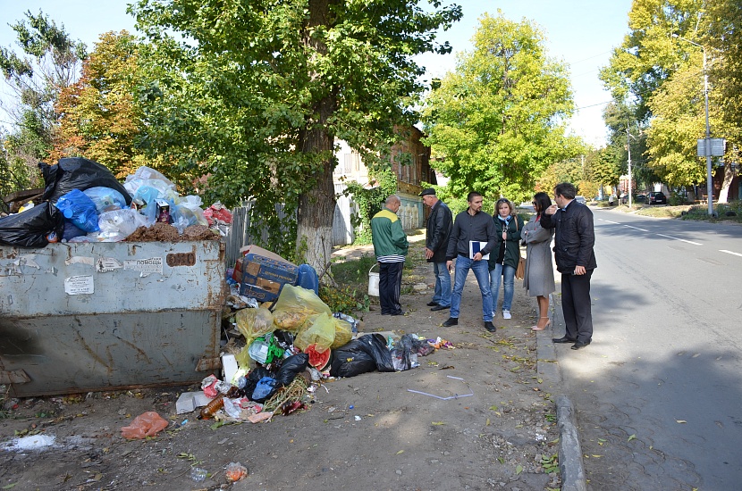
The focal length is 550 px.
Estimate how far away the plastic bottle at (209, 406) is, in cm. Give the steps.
Opposite edges: (198, 418), (224, 395)
Real size ≈ 28.8 cm
Apparent size = √((224 − 198)² + (418 − 395)²) = 35 px
Distance = focal length × real size ÷ apparent size = 550 × 28.8 ÷ 35 = 452.6 cm
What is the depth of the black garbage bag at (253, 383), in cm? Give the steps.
Opposite edges: (269, 369), (247, 397)
Real size ≈ 32.3 cm
Apparent size = √((269 − 247)² + (397 − 369)²) = 36 px
Distance = focal length × real size ÷ apparent size = 550 × 32.3 ÷ 36 = 493.5 cm
